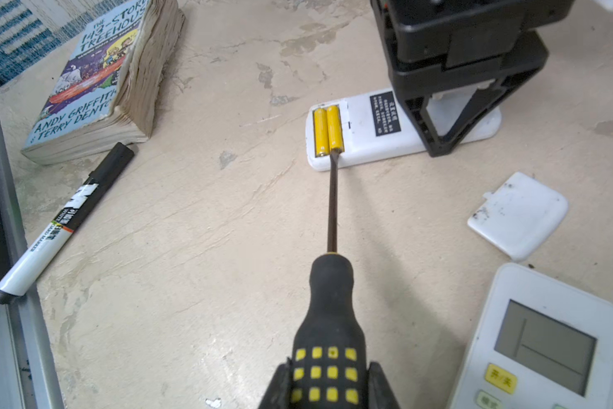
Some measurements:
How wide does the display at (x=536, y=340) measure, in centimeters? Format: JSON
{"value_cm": 2.4}
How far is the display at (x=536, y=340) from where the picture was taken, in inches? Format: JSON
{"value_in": 5.1}
